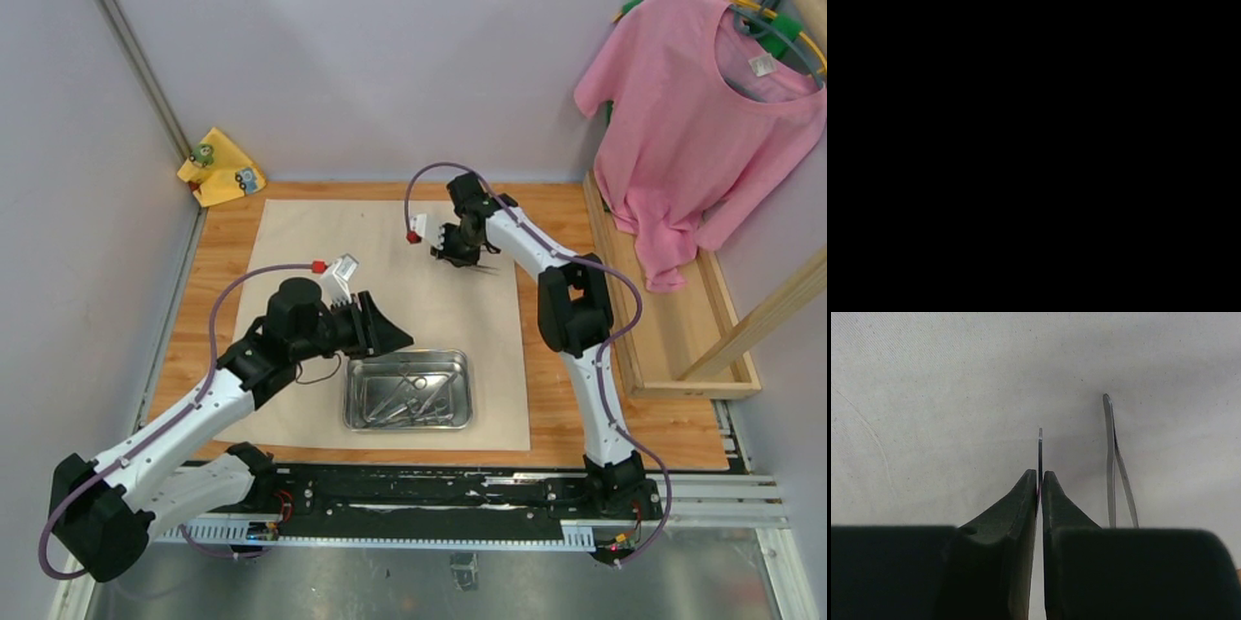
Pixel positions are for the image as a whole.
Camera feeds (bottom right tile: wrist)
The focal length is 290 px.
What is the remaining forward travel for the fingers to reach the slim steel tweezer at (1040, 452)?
1.5 cm
